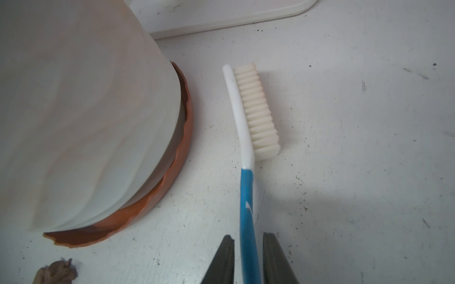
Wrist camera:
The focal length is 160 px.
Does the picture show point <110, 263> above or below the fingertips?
Point <110, 263> appears below the fingertips in the picture.
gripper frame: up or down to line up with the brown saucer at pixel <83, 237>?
To aim directly at the brown saucer at pixel <83, 237>, the end effector must shift, in its own frame, down.
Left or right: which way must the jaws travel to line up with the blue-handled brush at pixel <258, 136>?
Easy: right.
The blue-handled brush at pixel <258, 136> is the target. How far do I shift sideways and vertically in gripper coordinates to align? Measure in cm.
Go 1.4 cm to the right and 3.9 cm up.
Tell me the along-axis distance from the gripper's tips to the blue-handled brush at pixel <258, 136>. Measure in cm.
Estimated 5.1 cm.
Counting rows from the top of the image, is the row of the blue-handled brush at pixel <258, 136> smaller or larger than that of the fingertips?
The row number is smaller for the blue-handled brush at pixel <258, 136>.
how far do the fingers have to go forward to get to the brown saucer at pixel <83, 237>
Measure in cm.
Around 3.0 cm to go.
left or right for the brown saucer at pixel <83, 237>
Left, I think.
